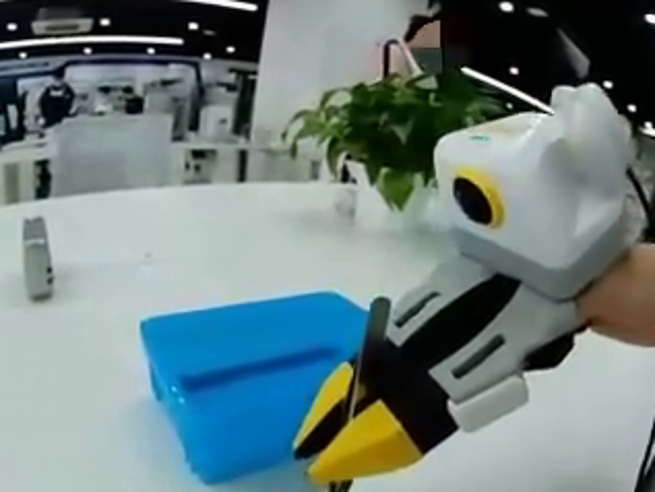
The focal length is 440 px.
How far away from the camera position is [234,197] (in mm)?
1021

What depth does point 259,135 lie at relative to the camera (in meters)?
3.492

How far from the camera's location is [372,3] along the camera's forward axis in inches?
113.73

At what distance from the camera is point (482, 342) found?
166 millimetres

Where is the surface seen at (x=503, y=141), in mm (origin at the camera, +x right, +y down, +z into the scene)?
(65, -41, 151)

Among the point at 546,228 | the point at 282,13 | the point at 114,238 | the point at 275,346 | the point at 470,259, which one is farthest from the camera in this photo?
the point at 282,13

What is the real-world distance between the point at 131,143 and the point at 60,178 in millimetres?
316

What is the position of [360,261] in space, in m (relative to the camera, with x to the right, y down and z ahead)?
(0.049, 0.023, 0.642)

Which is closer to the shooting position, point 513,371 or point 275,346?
point 513,371

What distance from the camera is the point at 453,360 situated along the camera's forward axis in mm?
167

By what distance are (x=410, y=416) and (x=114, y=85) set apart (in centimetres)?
526.9

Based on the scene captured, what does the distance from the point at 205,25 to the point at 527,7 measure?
339.0 cm

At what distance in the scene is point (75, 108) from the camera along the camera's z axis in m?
4.223

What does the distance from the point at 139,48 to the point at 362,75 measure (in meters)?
2.968

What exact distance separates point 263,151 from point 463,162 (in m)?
3.138

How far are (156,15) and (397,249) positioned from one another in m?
4.875

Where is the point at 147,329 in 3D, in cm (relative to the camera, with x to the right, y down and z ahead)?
(-12.2, 5.3, 27.4)

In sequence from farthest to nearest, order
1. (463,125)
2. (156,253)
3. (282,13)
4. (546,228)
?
(282,13) → (463,125) → (156,253) → (546,228)

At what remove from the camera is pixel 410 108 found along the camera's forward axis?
71.1 centimetres

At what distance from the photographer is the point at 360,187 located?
0.853 meters

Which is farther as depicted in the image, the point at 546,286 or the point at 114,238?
the point at 114,238

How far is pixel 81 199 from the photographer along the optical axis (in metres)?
0.913

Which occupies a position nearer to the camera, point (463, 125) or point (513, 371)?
point (513, 371)
